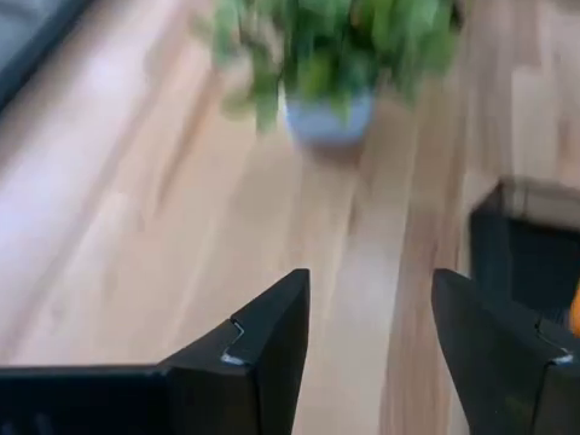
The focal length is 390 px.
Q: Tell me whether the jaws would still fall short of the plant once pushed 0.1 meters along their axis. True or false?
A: True.
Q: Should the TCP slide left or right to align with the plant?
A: Left.
